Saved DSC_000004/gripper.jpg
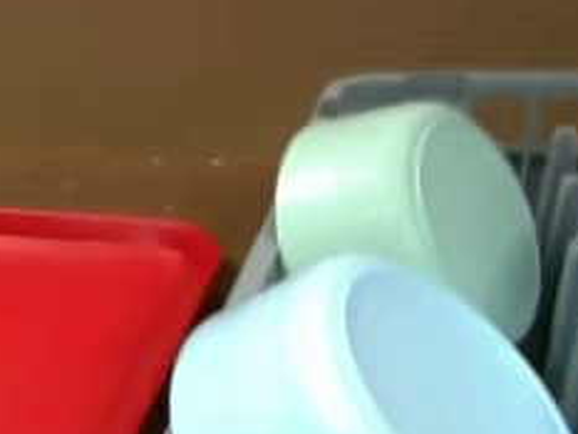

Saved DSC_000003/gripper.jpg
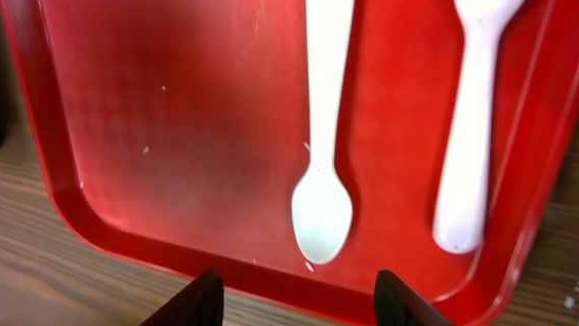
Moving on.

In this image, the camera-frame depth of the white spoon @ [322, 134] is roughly 0.17 meters.
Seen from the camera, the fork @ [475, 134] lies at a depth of 0.15 meters.
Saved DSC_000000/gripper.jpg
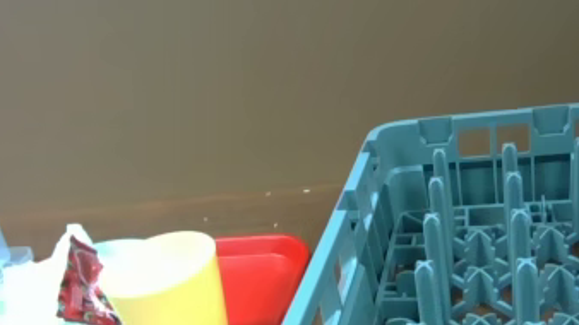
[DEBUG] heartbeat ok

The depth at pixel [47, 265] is 0.55 meters.
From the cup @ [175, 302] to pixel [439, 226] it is 0.17 meters.
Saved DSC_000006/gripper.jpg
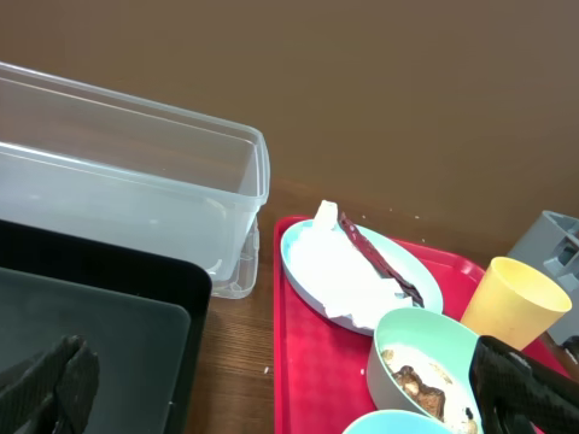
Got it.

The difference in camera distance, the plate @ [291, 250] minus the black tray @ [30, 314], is 0.15 meters.
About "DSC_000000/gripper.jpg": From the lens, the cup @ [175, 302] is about 0.35 meters away.
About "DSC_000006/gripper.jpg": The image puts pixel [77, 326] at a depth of 0.28 meters.
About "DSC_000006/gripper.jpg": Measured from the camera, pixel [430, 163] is 0.63 meters away.
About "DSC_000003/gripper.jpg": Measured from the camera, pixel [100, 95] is 0.22 meters away.
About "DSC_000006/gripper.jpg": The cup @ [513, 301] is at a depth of 0.35 meters.
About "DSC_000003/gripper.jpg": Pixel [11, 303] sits 0.36 meters from the camera.
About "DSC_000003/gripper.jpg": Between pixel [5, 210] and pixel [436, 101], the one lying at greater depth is pixel [5, 210].
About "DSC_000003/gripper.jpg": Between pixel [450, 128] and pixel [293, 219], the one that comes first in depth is pixel [450, 128].
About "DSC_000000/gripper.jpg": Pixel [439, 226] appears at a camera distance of 0.34 meters.
